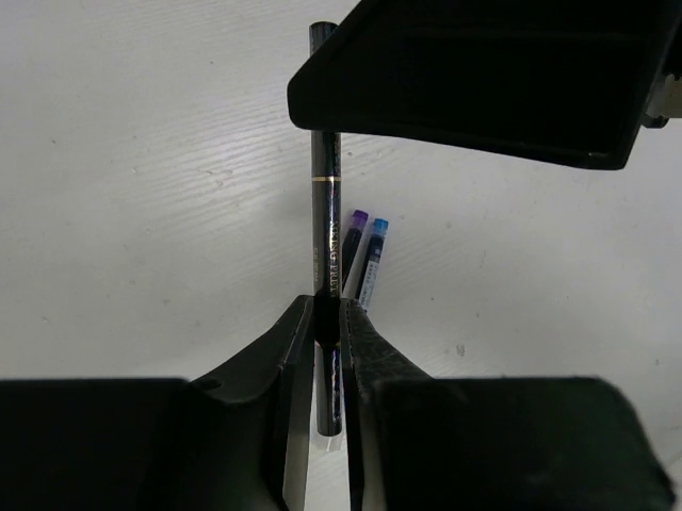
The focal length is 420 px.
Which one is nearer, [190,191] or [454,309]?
[190,191]

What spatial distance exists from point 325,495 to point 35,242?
20.8cm

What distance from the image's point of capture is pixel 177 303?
22.7 cm

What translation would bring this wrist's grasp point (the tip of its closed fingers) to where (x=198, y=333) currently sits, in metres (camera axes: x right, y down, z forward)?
(-0.074, 0.023, 0.079)

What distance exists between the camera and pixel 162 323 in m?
0.224

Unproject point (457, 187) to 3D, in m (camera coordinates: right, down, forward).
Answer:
(0.078, -0.051, 0.286)

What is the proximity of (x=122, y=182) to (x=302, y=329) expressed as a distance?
0.169 meters

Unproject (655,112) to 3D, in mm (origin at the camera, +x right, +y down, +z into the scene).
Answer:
(71, -34, 94)

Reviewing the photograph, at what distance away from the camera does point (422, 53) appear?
0.096 meters

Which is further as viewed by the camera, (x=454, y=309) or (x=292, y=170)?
(x=454, y=309)

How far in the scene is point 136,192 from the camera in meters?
0.226

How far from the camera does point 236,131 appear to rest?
245mm

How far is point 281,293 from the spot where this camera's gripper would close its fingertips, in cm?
9.9

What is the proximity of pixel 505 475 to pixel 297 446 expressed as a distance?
7.6 centimetres

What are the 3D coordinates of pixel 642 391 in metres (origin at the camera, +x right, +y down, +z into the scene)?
(0.229, 0.100, 0.317)

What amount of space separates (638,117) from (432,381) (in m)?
0.080

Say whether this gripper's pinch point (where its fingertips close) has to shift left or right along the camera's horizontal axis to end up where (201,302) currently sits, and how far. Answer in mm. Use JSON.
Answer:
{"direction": "left", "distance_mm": 73}

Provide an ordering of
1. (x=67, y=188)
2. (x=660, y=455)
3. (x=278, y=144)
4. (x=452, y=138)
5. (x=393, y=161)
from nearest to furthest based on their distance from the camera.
(x=452, y=138)
(x=67, y=188)
(x=278, y=144)
(x=393, y=161)
(x=660, y=455)

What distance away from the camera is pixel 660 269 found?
1.101 feet

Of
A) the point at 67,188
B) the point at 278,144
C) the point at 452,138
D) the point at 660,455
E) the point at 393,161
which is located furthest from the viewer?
the point at 660,455

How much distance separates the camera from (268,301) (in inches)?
9.49

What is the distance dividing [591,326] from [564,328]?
0.026 m

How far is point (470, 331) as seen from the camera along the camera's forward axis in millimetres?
278

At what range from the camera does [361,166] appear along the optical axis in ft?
0.876

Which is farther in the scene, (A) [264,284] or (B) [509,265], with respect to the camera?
(B) [509,265]

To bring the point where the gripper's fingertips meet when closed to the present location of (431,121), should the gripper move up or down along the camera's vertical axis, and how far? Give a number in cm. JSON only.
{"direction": "up", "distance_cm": 5.0}

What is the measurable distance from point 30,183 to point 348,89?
194 mm
